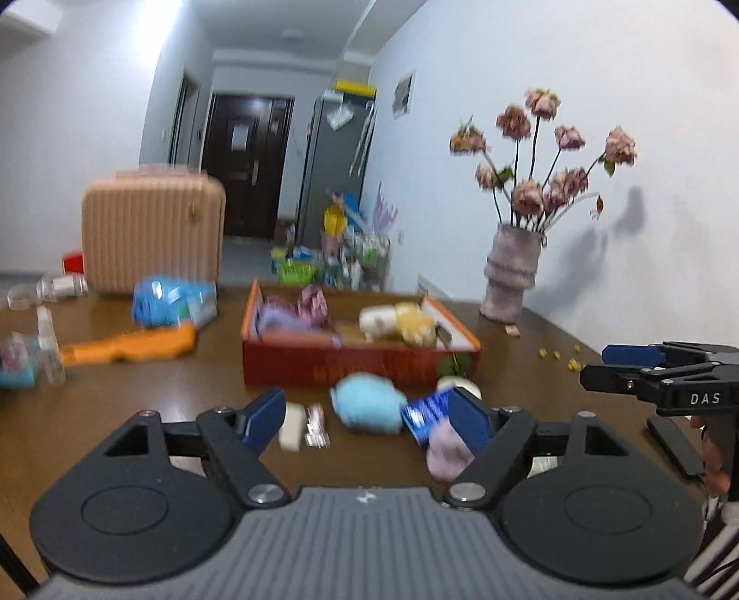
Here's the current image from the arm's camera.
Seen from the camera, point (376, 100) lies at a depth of 112.1 inches.
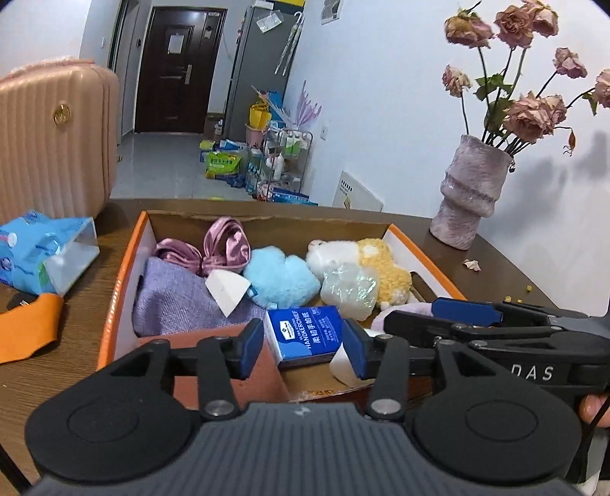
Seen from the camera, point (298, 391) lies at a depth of 8.7 inches.
